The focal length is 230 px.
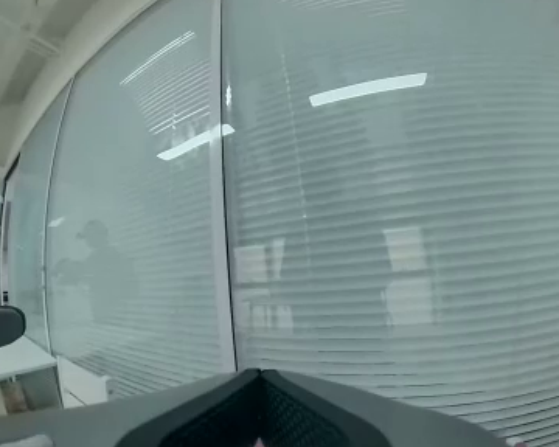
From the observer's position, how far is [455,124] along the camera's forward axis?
1.157ft

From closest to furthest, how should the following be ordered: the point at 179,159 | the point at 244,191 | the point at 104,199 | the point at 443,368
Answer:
1. the point at 443,368
2. the point at 244,191
3. the point at 179,159
4. the point at 104,199

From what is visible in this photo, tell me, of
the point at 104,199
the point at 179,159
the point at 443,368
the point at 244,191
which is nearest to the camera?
the point at 443,368

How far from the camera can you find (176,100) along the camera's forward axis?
1.928 ft

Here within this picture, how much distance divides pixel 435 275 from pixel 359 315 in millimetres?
139

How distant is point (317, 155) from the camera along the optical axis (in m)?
0.431

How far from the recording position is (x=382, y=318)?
345 mm

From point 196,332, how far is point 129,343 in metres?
0.257

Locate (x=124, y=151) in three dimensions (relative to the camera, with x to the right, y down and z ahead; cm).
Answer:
(-46.6, -23.4, 63.7)

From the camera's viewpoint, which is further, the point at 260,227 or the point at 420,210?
the point at 260,227

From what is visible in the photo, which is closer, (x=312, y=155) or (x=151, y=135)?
(x=312, y=155)

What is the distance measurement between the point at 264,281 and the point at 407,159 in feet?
1.092

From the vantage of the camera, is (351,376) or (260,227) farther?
(260,227)

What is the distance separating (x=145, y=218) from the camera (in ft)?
1.824

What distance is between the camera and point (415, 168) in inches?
14.49

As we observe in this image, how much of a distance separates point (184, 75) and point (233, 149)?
331 millimetres

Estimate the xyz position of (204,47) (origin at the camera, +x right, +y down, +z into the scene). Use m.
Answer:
(-0.207, -0.514, 0.592)

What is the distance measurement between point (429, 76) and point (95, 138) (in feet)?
3.344

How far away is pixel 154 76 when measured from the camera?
65.2 centimetres

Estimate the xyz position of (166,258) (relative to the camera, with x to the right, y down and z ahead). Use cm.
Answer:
(-26.3, 7.7, 51.0)

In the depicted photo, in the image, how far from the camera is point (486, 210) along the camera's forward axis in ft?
1.038

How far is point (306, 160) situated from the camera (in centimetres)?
43.7

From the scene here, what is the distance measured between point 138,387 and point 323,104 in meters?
0.825
